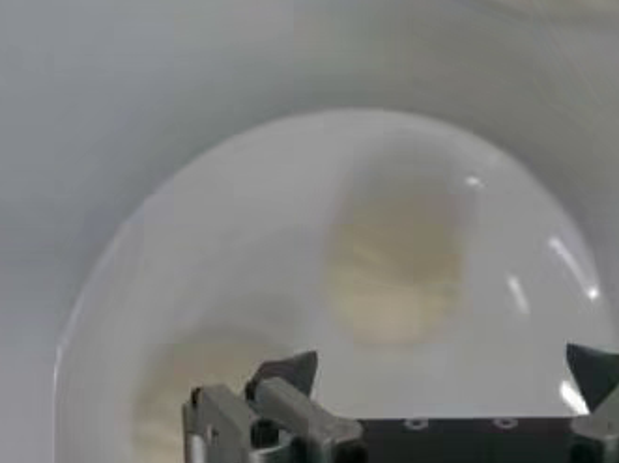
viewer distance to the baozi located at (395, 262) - 0.355 metres
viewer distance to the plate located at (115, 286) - 0.328 metres
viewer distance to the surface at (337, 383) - 0.357 metres
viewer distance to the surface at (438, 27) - 0.357 metres
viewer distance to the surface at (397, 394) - 0.362 metres
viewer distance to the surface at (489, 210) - 0.348 metres
